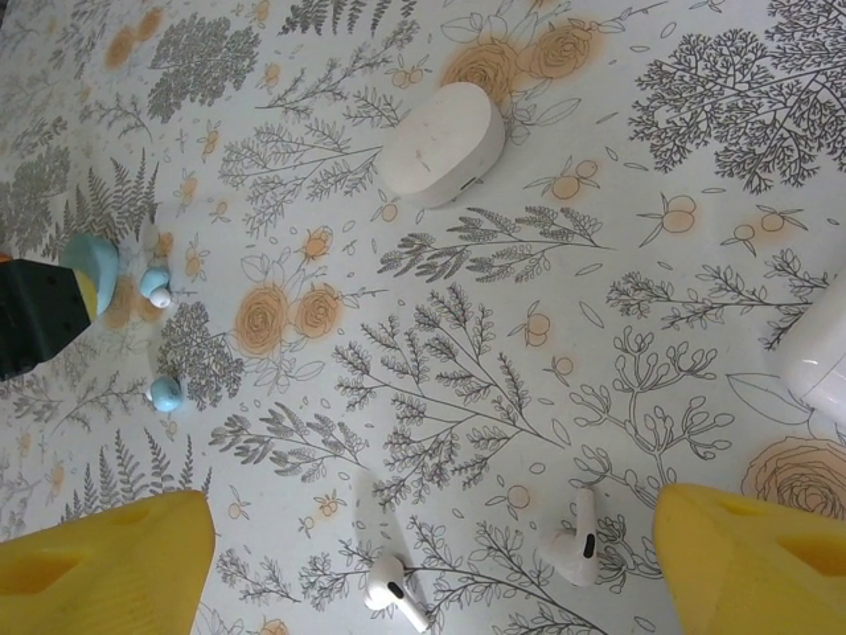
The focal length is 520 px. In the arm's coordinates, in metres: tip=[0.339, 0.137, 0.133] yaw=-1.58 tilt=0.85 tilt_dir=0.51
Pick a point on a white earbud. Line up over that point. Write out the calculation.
White earbud: pixel (569, 552)
Where the gripper would land: (583, 485)
Offset right in the picture ≈ -0.006 m
Offset up in the picture ≈ -0.023 m
Picture right, in the arm's axes = (cos(yaw), sin(yaw)) = (cos(-1.58), sin(-1.58)) = (-0.009, -1.000)
Picture up, in the arm's axes = (-sin(yaw), cos(yaw)) = (1.000, -0.009)
Move = offset right × picture right + offset up × picture up = -0.006 × (-0.009, -1.000) + (-0.023) × (1.000, -0.009) = (-0.023, 0.006) m
Goal = tip + move = (0.339, 0.137) + (-0.023, 0.006) = (0.316, 0.143) m
Distance to move = √((-0.023)² + 0.006²) = 0.024 m
Already lined up (within 0.02 m)? 0.024 ≥ 0.02, so no
